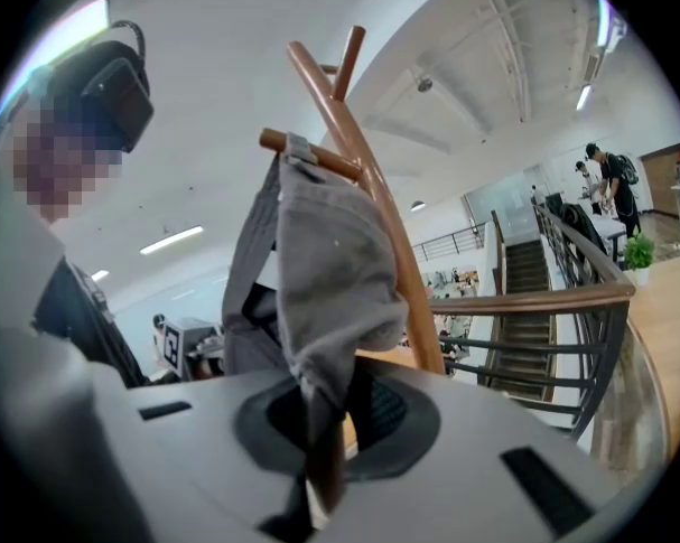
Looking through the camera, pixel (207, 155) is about 1.87m away.
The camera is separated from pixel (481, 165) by 3.79m.
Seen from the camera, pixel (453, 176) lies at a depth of 4.64m.
